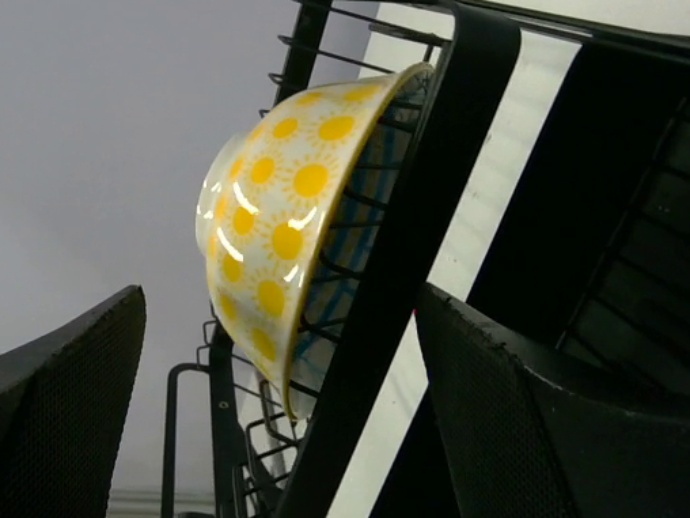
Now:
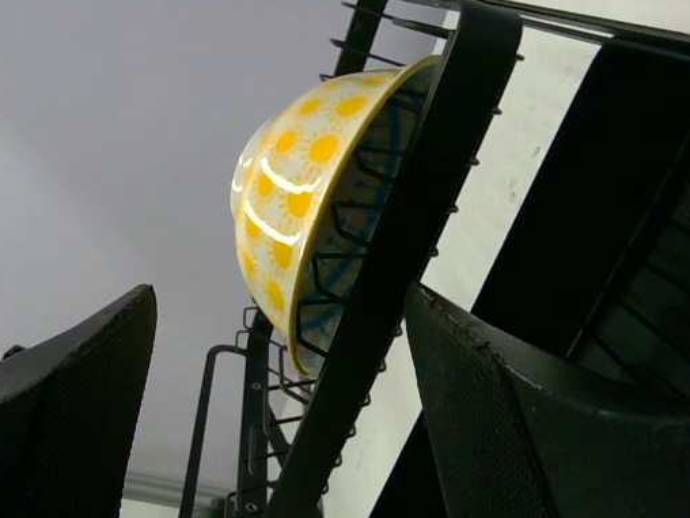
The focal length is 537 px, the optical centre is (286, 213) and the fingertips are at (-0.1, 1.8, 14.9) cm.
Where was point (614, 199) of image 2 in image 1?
[593, 197]
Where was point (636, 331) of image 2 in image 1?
[616, 327]
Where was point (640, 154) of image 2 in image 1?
[617, 151]
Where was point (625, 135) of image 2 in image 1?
[604, 133]
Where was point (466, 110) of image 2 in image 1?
[464, 123]
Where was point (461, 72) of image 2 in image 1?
[458, 84]
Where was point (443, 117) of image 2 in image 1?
[439, 133]
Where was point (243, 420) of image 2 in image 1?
[215, 447]
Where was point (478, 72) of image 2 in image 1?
[477, 83]
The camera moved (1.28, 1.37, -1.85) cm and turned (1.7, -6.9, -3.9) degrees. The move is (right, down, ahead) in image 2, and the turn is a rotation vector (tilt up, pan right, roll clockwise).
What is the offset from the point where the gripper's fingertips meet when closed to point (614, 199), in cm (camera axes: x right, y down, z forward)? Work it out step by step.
Same point in image 1: (593, 197)
Lens distortion: small
Without the rotation = (593, 197) rotated by (-1.7, 6.9, 3.9) degrees = (686, 237)
Parallax in x = 686 - 614 = 72 px
Pixels from centre = 686 - 286 = 400 px
Depth = (focal length * move right - pixels from centre * move ahead) / parallax = (537 * 1.28 - 400 * (-1.85)) / 72 = (687.36 - (-740)) / 72 = 1427.36 / 72 = 19.8 cm
Right of the camera = (x - centre x) * depth / focal length = (614 - 286) * 19.8 / 537 = 12.1 cm
Down from the camera = (y - centre y) * depth / focal length = (199 - 213) * 19.8 / 537 = -0.5 cm
Offset = (right, down, depth) - fingertips = (12.1, -0.5, 19.8) - (-0.1, 1.8, 14.9) = (12.2, -2.3, 4.9) cm
Between the fingers? no
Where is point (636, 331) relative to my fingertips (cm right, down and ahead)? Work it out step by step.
Same point in image 1: (616, 327)
Lens distortion: small
Without the rotation = (616, 327) rotated by (-1.7, 6.9, 3.9) degrees = (706, 381)
Parallax in x = 706 - 636 = 70 px
Pixels from centre = 706 - 286 = 420 px
Depth = (focal length * move right - pixels from centre * move ahead) / parallax = (537 * 1.28 - 420 * (-1.85)) / 70 = (687.36 - (-777)) / 70 = 1464.36 / 70 = 20.9 cm
Right of the camera: about 13.8 cm
Down from the camera: about 4.6 cm
Offset = (right, down, depth) - fingertips = (13.8, 4.6, 20.9) - (-0.1, 1.8, 14.9) = (13.9, 2.8, 6.0) cm
Between the fingers? no
